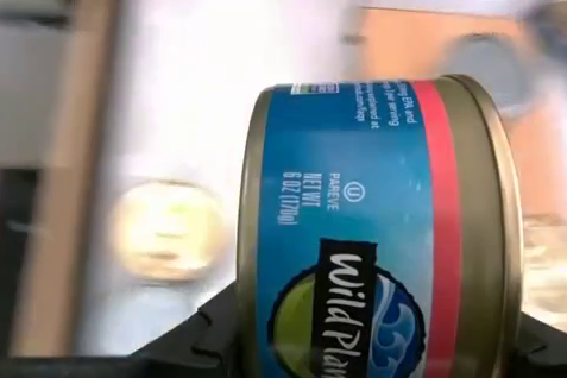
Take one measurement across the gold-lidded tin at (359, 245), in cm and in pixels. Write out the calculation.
Actual size ≈ 4.7 cm
Opposite edges: (239, 241), (521, 252)
Size in the image = √((521 - 239)² + (252 - 241)²) = 282 px
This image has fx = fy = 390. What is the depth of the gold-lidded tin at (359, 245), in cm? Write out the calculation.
Depth = focal length × actual size / size in the image = 390 × 4.7 / 282 = 6.5 cm
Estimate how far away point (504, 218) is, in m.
0.063
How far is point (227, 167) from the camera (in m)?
0.388
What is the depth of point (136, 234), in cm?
31.5
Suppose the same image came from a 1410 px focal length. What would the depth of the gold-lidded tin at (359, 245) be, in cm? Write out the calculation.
Depth = focal length × actual size / size in the image = 1410 × 4.7 / 282 = 23.5 cm
